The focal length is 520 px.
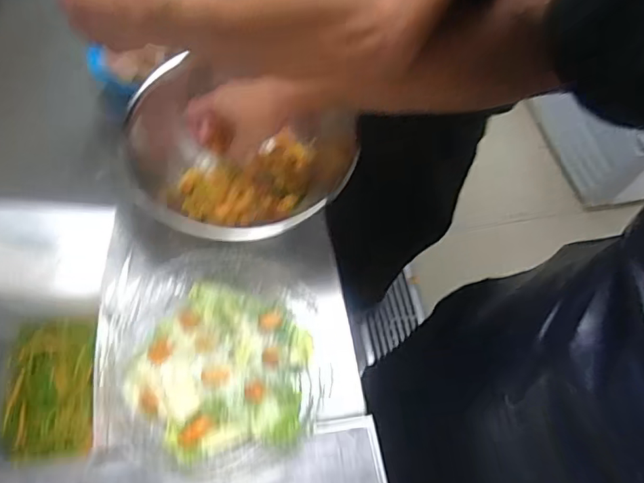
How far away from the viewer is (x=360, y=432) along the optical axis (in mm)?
544

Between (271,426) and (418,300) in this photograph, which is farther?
(418,300)

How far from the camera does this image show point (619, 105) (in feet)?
1.232

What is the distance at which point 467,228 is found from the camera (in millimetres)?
1740

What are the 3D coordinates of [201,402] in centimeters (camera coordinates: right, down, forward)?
(-12.2, 16.2, 50.0)

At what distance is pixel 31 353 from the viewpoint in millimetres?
516

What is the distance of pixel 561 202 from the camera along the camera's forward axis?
172.5 cm

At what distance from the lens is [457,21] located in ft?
1.494

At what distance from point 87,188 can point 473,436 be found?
563 millimetres

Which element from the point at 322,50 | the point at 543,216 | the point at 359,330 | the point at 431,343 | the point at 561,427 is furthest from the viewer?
the point at 543,216

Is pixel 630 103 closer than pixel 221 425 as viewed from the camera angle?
Yes

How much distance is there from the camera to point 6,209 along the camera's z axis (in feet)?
1.768

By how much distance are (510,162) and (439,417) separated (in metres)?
1.181

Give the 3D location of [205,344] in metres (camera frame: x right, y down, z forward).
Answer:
(-0.125, 0.110, 0.535)

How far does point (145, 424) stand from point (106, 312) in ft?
0.427

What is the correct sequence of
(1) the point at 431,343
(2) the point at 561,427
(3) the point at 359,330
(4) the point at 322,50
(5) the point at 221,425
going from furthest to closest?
(3) the point at 359,330 > (1) the point at 431,343 > (5) the point at 221,425 > (4) the point at 322,50 > (2) the point at 561,427

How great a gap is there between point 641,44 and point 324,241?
355mm

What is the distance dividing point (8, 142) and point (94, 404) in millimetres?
551

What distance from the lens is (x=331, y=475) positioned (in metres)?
0.524

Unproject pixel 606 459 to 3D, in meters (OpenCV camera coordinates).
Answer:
(0.168, 0.130, 0.319)

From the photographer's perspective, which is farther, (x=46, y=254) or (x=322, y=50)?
(x=46, y=254)

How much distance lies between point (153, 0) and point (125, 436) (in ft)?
1.362

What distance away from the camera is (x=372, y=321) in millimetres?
1569
